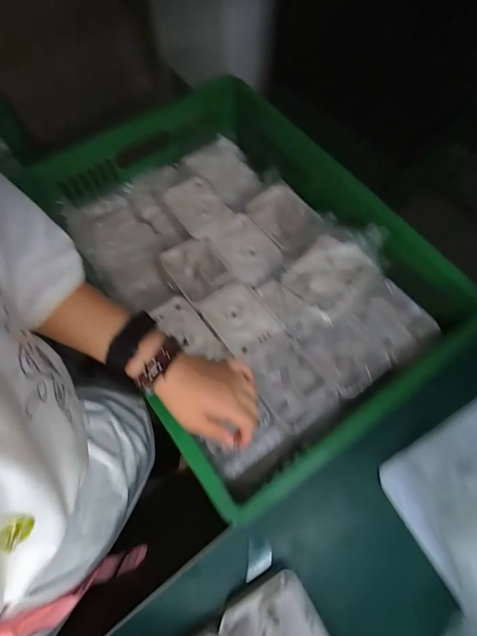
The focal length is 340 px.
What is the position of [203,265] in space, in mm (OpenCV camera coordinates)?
(-66, -99, 635)

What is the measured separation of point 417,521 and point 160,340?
0.390 metres

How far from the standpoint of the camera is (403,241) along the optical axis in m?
0.547

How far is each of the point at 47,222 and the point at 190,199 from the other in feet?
1.355

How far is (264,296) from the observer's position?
0.587m

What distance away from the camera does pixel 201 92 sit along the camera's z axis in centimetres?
68.1

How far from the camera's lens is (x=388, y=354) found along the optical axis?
0.542 m

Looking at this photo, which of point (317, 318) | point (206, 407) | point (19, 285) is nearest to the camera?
point (19, 285)

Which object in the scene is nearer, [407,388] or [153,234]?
[407,388]

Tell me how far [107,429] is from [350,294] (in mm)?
380

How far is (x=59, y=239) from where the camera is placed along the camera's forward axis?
0.306 meters

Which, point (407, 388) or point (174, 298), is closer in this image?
point (407, 388)

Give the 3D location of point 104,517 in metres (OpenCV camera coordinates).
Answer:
(-0.146, 0.219, 0.371)

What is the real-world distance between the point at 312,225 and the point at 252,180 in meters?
0.215

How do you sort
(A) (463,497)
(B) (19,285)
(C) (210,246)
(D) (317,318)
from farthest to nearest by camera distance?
(C) (210,246) → (D) (317,318) → (A) (463,497) → (B) (19,285)

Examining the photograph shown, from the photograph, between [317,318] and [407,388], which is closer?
[407,388]

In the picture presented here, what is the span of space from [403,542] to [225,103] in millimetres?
802

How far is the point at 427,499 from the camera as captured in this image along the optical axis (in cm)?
41.4

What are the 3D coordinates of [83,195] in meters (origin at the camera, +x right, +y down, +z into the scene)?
(-0.307, -0.244, 0.674)

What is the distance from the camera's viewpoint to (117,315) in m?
0.318

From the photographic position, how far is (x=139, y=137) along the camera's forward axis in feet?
2.323

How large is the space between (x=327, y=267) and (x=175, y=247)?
0.911 ft

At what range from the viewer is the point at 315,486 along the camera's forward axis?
520mm
